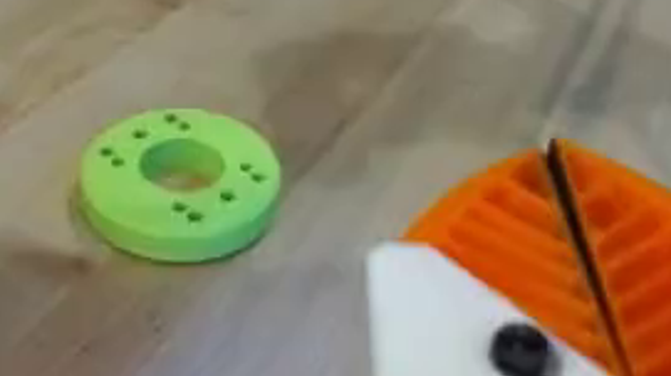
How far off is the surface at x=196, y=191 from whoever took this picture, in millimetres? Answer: 412
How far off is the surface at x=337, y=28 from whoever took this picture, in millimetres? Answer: 547
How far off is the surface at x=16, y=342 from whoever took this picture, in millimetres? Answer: 343
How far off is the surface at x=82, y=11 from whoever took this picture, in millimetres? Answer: 525
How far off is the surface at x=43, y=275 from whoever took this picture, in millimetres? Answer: 369
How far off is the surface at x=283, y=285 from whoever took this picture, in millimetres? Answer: 383
